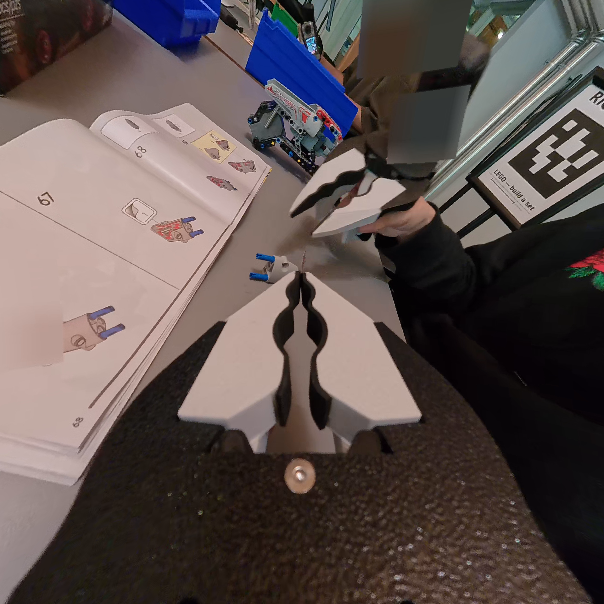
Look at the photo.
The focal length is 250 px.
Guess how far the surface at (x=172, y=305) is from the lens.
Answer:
16.2 cm.
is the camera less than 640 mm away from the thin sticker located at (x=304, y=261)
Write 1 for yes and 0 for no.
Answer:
1
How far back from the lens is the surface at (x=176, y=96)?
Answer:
32.1 cm.
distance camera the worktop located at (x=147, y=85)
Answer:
29.4 cm.
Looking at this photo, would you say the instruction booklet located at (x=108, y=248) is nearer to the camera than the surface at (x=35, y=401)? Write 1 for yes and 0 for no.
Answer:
0
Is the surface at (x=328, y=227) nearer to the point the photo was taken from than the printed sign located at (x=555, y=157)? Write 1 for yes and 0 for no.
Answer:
1
